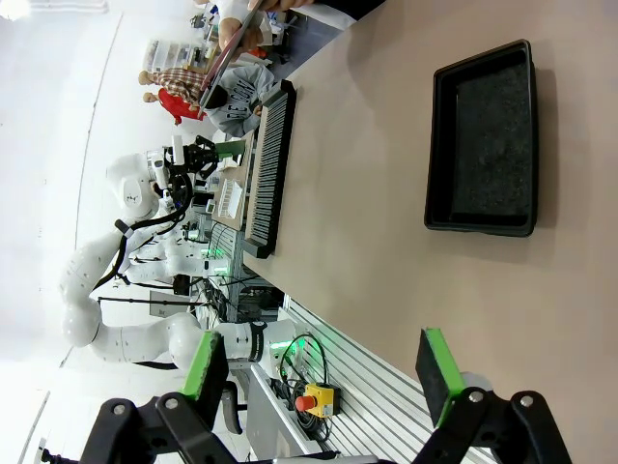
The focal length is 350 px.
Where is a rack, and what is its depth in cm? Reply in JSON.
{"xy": [268, 164], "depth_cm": 96.6}
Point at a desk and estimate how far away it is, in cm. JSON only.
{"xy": [377, 243], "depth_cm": 50.7}
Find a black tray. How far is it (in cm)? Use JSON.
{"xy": [483, 135], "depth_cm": 32.2}
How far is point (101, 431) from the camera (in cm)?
7.7
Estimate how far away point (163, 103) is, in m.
4.201
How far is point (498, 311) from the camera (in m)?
0.304
